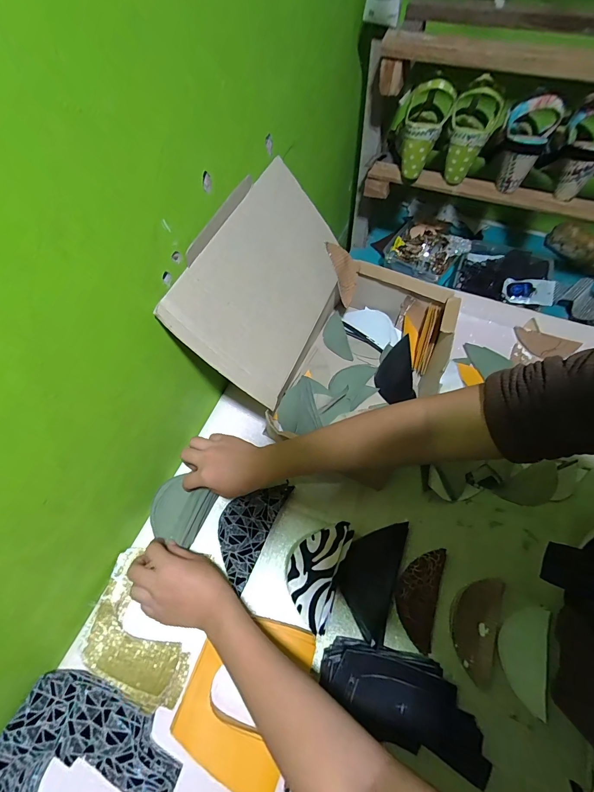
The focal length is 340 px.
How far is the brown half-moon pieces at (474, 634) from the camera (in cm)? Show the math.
Opposite edges: (494, 578), (478, 688)
Physical span ≈ 14.1 cm
Span in the image = sqrt((494 - 478)^2 + (688 - 578)^2) = 111 px
Distance = focal length * physical span / span in the image = 340 * 14.1 / 111 = 43.2 cm
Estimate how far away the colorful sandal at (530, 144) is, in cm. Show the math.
Opposite edges: (554, 94), (497, 191)
Physical span ≈ 20.0 cm
Span in the image = sqrt((554 - 497)^2 + (191 - 94)^2) = 113 px
Distance = focal length * physical span / span in the image = 340 * 20.0 / 113 = 60.2 cm
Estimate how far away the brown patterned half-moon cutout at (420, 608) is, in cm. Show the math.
Opposite edges: (440, 548), (422, 654)
Physical span ≈ 14.1 cm
Span in the image = sqrt((440 - 422)^2 + (654 - 548)^2) = 108 px
Distance = focal length * physical span / span in the image = 340 * 14.1 / 108 = 44.4 cm
